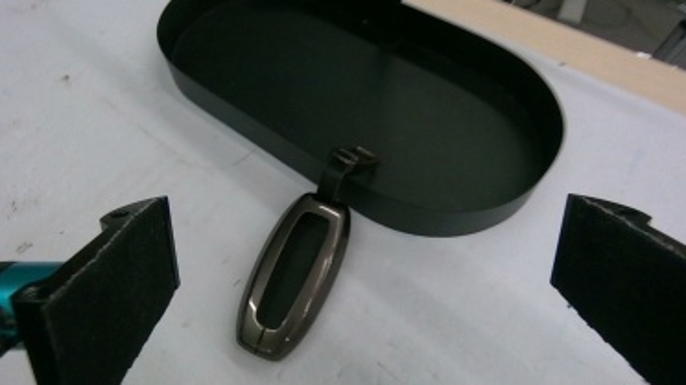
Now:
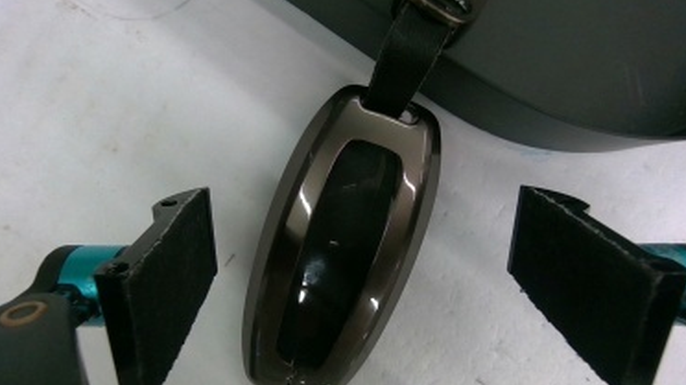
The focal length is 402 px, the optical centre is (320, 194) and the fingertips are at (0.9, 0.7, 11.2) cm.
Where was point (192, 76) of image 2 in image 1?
[233, 193]
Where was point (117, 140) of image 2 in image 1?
[189, 219]
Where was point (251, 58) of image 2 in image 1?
[264, 187]
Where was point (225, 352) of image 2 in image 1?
[224, 337]
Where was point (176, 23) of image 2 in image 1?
[230, 171]
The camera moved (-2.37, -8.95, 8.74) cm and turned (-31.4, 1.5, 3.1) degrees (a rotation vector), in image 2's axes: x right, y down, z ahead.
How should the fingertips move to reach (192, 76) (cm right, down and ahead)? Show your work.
Match in image 1: (233, 193)
Lens distortion: small
Corrected for the turn = (233, 193) rotated by (31.4, -1.5, -3.1) degrees = (199, -47)
Parallax in y = -47 − 76 = -123 px
Pixels from centre = -47 − 194 = -241 px
Depth = (focal length × move down − pixels from centre × move ahead) ÷ parallax = (402 × (-8.95) − (-241) × 8.74) ÷ (-123) = (-3597.9 − (-2106.34)) ÷ (-123) = -1491.56 ÷ (-123) = 12.1 cm
Right of the camera = (x − centre x) × depth ÷ focal length = (192 − 320) × 12.1 ÷ 402 = -3.9 cm
Down from the camera = (y − centre y) × depth ÷ focal length = (76 − 194) × 12.1 ÷ 402 = -3.6 cm
Offset = (right, down, depth) − fingertips = (-3.9, -3.6, 12.1) − (0.9, 0.7, 11.2) = (-4.8, -4.3, 0.9) cm
Between the fingers? no
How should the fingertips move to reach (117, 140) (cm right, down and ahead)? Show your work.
Match in image 1: (189, 219)
Lens distortion: small
Corrected for the turn = (189, 219) rotated by (31.4, -1.5, -3.1) degrees = (155, -10)
Parallax in y = -10 − 140 = -150 px
Pixels from centre = -10 − 194 = -204 px
Depth = (focal length × move down − pixels from centre × move ahead) ÷ parallax = (402 × (-8.95) − (-204) × 8.74) ÷ (-150) = (-3597.9 − (-1782.96)) ÷ (-150) = -1814.94 ÷ (-150) = 12.1 cm
Right of the camera = (x − centre x) × depth ÷ focal length = (117 − 320) × 12.1 ÷ 402 = -6.1 cm
Down from the camera = (y − centre y) × depth ÷ focal length = (140 − 194) × 12.1 ÷ 402 = -1.6 cm
Offset = (right, down, depth) − fingertips = (-6.1, -1.6, 12.1) − (0.9, 0.7, 11.2) = (-7.0, -2.3, 0.9) cm
Between the fingers? no
